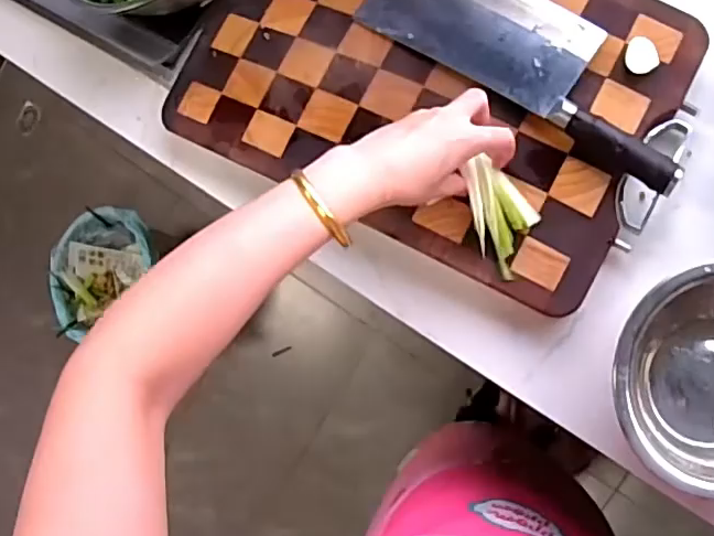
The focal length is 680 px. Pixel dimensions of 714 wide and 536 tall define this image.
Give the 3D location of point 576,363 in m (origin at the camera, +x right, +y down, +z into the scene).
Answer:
(0.180, 0.077, 0.533)

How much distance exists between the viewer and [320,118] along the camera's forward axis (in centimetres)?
58.1

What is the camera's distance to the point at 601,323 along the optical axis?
530 mm

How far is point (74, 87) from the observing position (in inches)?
27.87

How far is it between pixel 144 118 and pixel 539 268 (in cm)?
43.0

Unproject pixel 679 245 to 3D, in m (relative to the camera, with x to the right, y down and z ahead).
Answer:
(0.266, -0.024, 0.520)

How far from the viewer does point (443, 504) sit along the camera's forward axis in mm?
642

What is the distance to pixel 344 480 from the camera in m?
1.323

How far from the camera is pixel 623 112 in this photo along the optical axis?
0.507 m

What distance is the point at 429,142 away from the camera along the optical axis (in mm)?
468

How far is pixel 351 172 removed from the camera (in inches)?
17.17

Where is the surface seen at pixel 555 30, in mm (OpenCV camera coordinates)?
(156, -202, 523)

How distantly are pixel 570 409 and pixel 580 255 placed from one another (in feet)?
0.417

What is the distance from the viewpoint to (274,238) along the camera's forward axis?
1.299 ft
